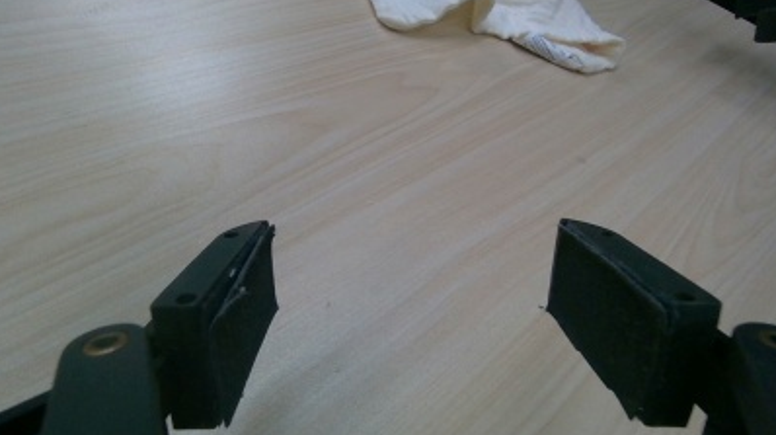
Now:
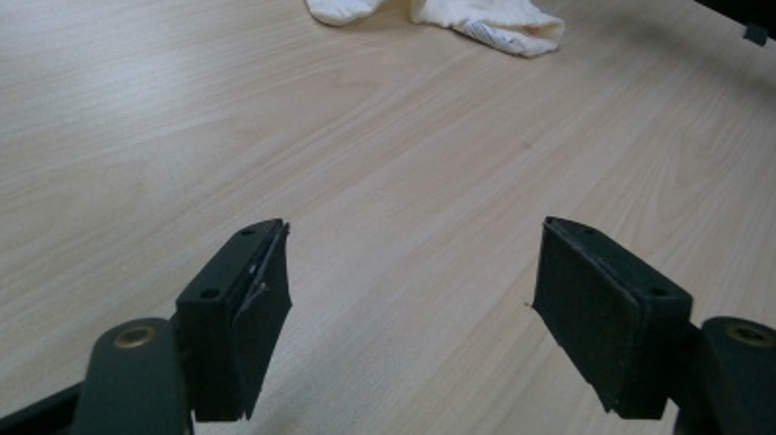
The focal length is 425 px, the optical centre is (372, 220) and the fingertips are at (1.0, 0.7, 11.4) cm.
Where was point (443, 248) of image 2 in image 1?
[496, 251]
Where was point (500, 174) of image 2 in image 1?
[553, 185]
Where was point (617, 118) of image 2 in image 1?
[674, 139]
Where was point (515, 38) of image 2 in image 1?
[574, 54]
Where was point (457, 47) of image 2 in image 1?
[515, 59]
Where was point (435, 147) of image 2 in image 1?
[492, 154]
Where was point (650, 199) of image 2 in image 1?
[705, 223]
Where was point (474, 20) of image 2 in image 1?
[535, 34]
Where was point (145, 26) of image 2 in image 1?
[223, 20]
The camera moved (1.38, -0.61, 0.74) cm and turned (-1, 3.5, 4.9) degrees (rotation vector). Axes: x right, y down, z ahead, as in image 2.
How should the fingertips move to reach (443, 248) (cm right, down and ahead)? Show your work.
Same point in image 1: (496, 251)
Lens distortion: small
Corrected for the turn = (496, 251) rotated by (1, -3.5, -4.9) degrees = (470, 234)
Shift in x = 470 - 443 = 27 px
Pixels from centre = 470 - 372 = 98 px
Depth = (focal length · move right - pixels from centre · move ahead) / shift = (425 · 1.38 - 98 · 0.74) / 27 = (586.5 - 72.52) / 27 = 513.98 / 27 = 19.0 cm
Right of the camera = (x - centre x) · depth / focal length = (443 - 372) · 19.0 / 425 = 3.2 cm
Down from the camera = (y - centre y) · depth / focal length = (248 - 220) · 19.0 / 425 = 1.3 cm
Offset = (right, down, depth) - fingertips = (3.2, 1.3, 19.0) - (1.0, 0.7, 11.4) = (2.2, 0.6, 7.6) cm
Would closing now pinch that exact spot? no
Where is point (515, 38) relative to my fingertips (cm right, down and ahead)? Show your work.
Same point in image 1: (574, 54)
Lens distortion: small
Corrected for the turn = (574, 54) rotated by (1, -3.5, -4.9) degrees = (530, 34)
Shift in x = 530 - 515 = 15 px
Pixels from centre = 530 - 372 = 158 px
Depth = (focal length · move right - pixels from centre · move ahead) / shift = (425 · 1.38 - 158 · 0.74) / 15 = (586.5 - 116.92) / 15 = 469.58 / 15 = 31.3 cm
Right of the camera ≈ 10.6 cm
Down from the camera ≈ -13.6 cm
Offset = (right, down, depth) - fingertips = (10.6, -13.6, 31.3) - (1.0, 0.7, 11.4) = (9.6, -14.3, 19.9) cm
Would closing now pinch that exact spot? no
